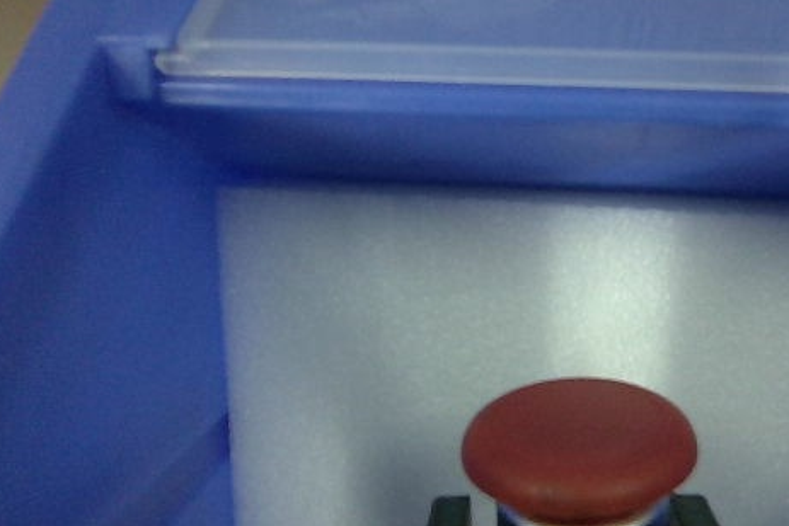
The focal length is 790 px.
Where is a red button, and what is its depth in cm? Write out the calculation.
Position in the image: (571, 453)
Edges: (462, 452), (696, 452)
Apparent size = 696 - 462 = 234 px
True size ≈ 4.0 cm
Distance from the camera = focal length × true size / apparent size = 790 × 4.0 / 234 = 13.5 cm
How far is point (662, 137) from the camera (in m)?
0.137
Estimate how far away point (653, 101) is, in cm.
12.8
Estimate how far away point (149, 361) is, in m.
0.150
